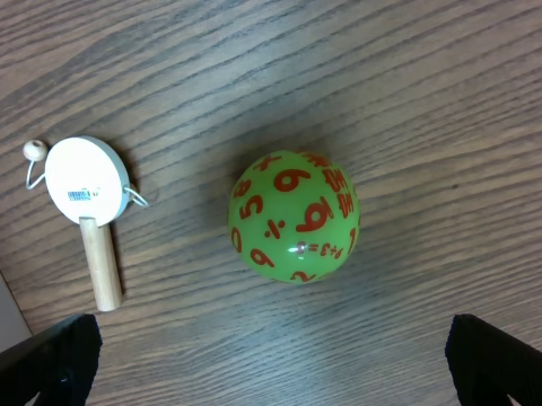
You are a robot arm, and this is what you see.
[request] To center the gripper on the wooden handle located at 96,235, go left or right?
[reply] The answer is left.
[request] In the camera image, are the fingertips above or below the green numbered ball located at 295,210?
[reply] The fingertips appear below the green numbered ball located at 295,210 in the camera image.
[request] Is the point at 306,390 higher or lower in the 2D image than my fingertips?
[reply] In the 2D image, the point at 306,390 appears lower than the fingertips.
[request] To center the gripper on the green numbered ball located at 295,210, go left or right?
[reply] The answer is right.
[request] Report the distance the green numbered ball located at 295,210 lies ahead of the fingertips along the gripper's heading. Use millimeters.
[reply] 65 mm ahead.
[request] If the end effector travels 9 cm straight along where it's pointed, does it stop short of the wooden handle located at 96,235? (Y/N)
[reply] Y
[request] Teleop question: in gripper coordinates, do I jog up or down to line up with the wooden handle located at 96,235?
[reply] The gripper should go down.
